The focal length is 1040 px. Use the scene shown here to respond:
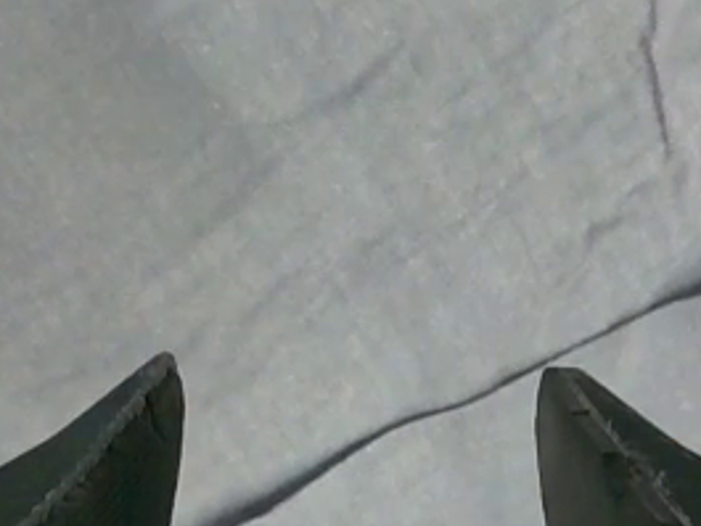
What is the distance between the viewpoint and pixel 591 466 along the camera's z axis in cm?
11.2

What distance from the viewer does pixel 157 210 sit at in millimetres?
249

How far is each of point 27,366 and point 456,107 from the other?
0.121 meters

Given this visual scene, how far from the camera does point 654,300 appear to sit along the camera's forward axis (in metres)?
0.285

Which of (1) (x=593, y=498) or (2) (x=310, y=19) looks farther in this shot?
(2) (x=310, y=19)

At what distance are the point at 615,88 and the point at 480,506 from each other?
12.1cm

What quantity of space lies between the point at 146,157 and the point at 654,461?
6.60 inches

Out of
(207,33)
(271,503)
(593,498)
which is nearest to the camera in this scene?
(593,498)

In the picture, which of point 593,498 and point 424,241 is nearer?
point 593,498

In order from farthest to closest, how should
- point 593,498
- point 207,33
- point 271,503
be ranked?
point 271,503
point 207,33
point 593,498

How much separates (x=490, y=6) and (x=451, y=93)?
2.3cm

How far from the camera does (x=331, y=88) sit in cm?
25.0

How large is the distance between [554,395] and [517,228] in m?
0.139

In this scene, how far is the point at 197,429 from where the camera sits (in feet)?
0.867

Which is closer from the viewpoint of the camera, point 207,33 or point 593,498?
point 593,498

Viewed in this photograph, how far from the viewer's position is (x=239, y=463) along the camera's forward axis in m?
0.270

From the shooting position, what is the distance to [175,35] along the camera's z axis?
24.0 centimetres

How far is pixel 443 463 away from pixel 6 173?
0.136 m

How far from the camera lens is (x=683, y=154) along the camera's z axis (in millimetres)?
274

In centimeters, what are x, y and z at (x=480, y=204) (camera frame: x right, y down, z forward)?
(3.3, -1.5, 26.5)

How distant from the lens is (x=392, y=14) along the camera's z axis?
0.818ft

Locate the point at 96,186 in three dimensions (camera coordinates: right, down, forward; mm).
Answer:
(-59, -18, 245)

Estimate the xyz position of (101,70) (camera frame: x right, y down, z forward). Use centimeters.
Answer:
(-5.7, -4.4, 23.9)
